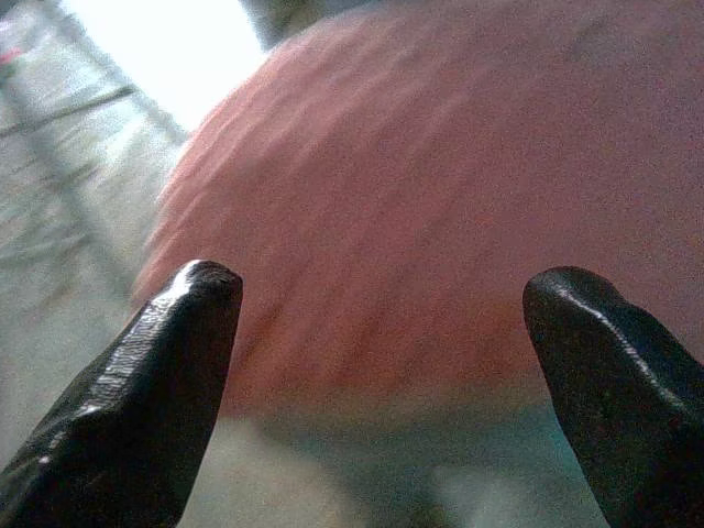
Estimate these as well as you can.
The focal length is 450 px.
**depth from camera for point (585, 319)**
0.077 m

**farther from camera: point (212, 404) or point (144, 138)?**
Point (144, 138)

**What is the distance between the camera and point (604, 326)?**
0.072 m

